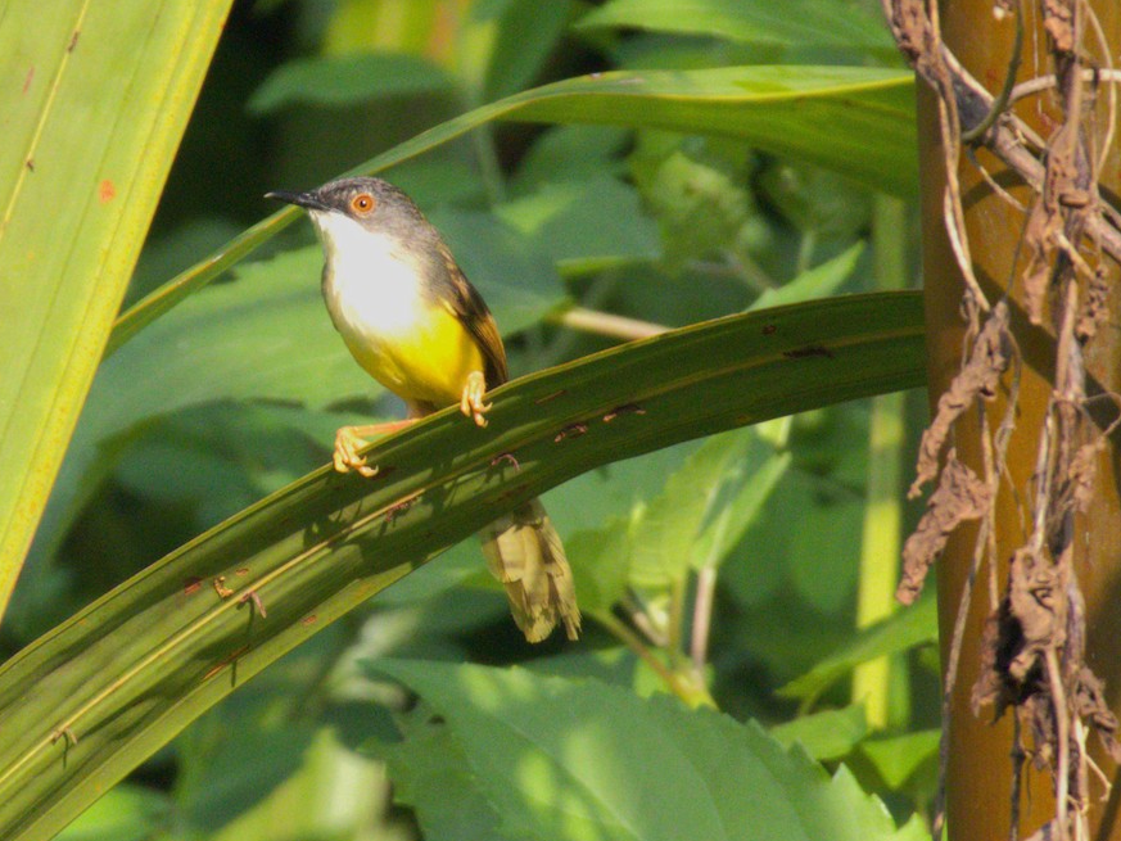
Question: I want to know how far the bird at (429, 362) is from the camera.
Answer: Roughly 572 mm.

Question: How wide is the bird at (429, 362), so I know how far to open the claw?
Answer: Roughly 42 mm.

